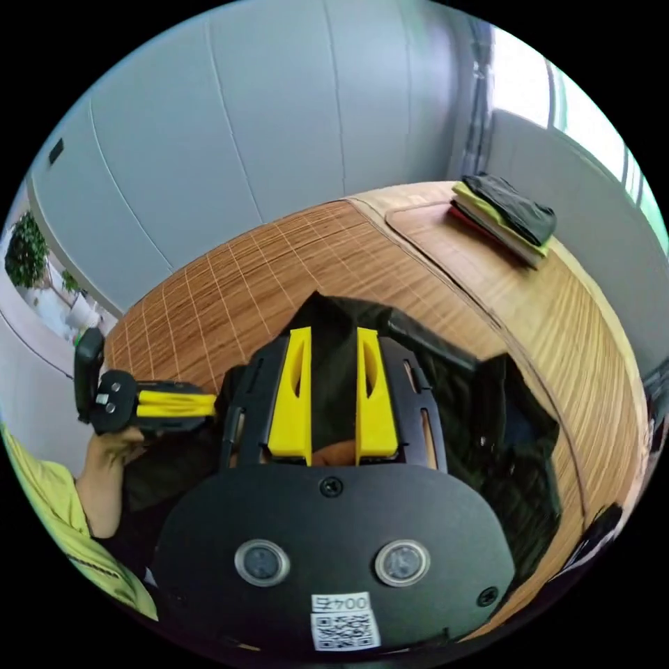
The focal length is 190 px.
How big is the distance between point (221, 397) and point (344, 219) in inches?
15.58

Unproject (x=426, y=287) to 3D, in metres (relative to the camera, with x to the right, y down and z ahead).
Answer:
(0.145, -0.084, 0.288)

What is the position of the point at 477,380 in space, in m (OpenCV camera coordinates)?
(0.176, 0.051, 0.203)

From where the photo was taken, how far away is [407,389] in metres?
0.078

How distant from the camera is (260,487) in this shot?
0.142ft

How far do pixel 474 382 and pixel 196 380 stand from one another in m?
0.375

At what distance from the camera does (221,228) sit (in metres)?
0.678

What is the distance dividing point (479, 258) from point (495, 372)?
26.7 centimetres

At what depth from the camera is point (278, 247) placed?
33.7 centimetres

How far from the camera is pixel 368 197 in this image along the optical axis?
1.376ft

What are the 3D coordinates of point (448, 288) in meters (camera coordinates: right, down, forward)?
(0.186, -0.085, 0.287)

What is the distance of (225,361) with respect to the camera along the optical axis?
0.811 feet

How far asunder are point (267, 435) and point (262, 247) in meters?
0.368

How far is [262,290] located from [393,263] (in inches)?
8.81

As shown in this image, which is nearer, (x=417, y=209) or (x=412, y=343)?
(x=412, y=343)

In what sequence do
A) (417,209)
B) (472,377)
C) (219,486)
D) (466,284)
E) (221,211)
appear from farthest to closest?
(221,211), (417,209), (466,284), (472,377), (219,486)

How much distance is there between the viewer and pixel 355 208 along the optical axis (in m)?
0.393

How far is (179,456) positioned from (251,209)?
0.898 m

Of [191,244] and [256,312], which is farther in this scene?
[191,244]

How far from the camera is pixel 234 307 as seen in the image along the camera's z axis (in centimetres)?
28.5

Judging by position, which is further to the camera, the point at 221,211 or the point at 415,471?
the point at 221,211

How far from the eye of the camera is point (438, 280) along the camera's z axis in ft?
0.964

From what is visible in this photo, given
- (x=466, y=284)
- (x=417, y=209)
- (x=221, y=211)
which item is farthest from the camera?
(x=221, y=211)
